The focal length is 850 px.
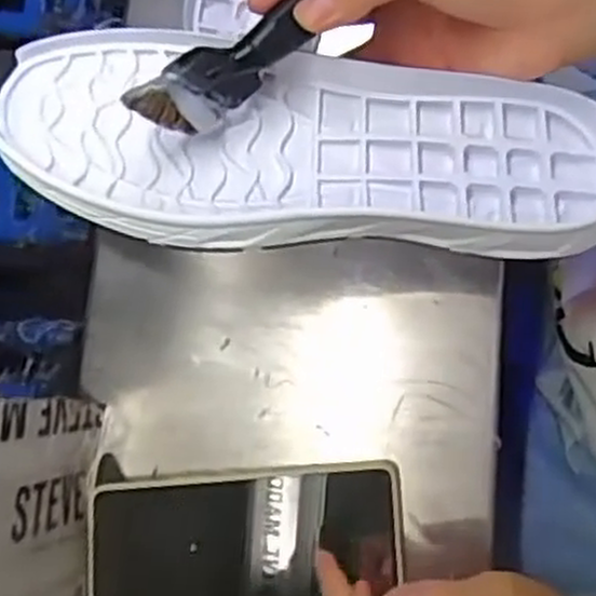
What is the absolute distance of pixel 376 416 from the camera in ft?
1.600

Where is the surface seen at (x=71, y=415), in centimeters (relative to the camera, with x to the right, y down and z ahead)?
(-12.0, 6.1, 48.8)

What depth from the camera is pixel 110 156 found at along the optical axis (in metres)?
0.357

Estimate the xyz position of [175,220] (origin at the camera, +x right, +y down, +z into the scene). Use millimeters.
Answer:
(-46, -30, 333)

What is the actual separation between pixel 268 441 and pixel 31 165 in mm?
223

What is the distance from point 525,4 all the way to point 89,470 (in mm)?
349

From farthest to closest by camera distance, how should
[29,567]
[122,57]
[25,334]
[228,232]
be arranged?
1. [25,334]
2. [29,567]
3. [122,57]
4. [228,232]

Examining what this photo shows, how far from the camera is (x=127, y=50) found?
1.218ft

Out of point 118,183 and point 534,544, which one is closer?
point 118,183

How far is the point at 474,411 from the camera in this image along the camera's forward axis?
483 mm

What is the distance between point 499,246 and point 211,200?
0.120m

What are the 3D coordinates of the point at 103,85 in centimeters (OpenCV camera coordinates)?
(-8.2, -9.1, 36.6)

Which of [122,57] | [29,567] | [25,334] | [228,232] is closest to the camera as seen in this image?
[228,232]

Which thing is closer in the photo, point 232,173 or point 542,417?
point 232,173

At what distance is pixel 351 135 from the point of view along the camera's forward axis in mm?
360

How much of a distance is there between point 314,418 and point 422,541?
3.53 inches

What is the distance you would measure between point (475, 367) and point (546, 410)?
0.147 metres

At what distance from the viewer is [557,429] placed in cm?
59.2

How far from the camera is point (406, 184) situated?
0.351m

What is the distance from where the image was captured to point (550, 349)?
61.3 cm

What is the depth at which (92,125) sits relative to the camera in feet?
1.182

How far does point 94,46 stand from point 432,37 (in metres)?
0.147

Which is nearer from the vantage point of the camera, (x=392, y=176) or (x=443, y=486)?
(x=392, y=176)
